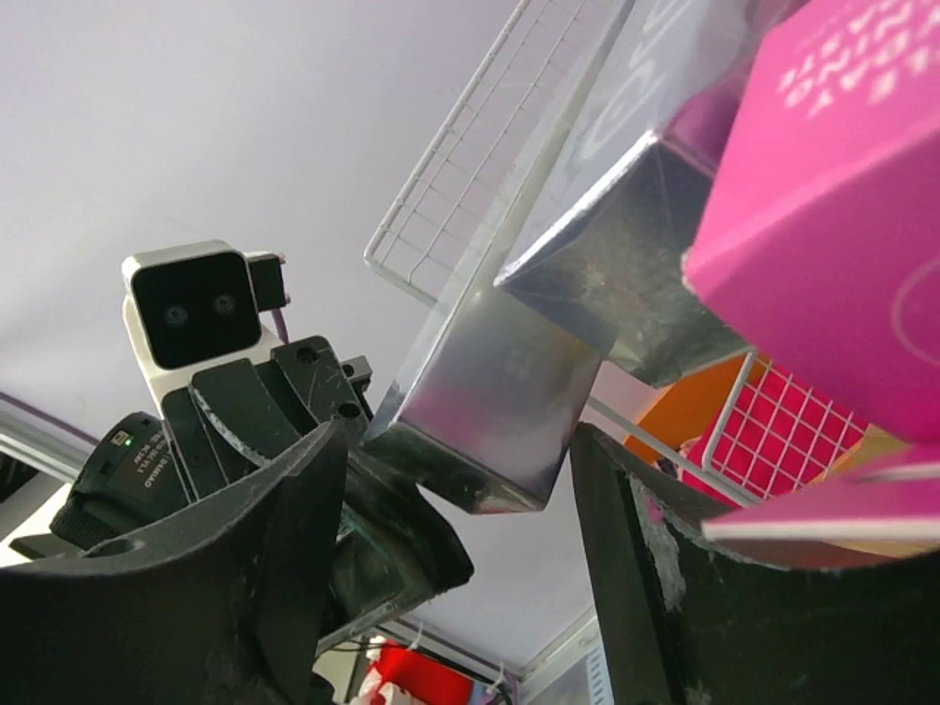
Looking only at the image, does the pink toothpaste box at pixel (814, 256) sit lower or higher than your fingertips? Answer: In the image, the pink toothpaste box at pixel (814, 256) appears higher than the fingertips.
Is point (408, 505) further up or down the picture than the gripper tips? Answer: In the picture, point (408, 505) appears further down.
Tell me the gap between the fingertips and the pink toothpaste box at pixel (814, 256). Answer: Something like 114mm.
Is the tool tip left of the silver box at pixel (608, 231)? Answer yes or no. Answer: Yes.
